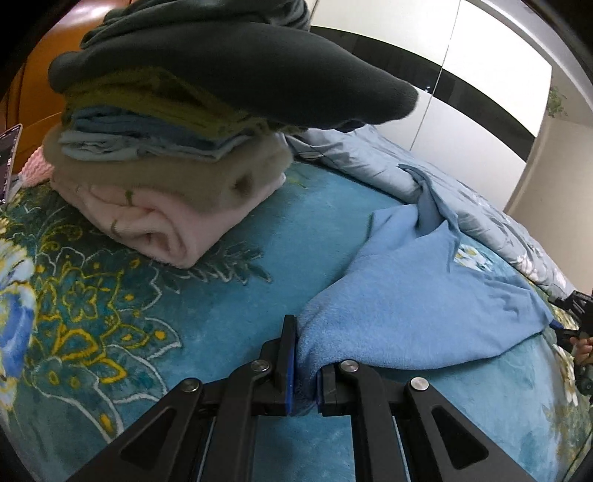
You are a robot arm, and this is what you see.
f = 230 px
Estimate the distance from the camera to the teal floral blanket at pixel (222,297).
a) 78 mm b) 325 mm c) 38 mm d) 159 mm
d)

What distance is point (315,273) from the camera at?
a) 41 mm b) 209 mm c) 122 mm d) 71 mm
b)

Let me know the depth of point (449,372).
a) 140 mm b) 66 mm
a)

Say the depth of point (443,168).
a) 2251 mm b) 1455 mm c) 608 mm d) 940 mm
b)

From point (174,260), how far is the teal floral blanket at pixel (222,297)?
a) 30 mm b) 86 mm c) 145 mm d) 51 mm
d)

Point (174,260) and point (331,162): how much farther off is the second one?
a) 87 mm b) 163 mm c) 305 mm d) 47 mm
c)

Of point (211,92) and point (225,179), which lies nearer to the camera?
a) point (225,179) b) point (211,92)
b)

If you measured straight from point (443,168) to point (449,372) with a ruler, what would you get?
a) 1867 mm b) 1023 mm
a)

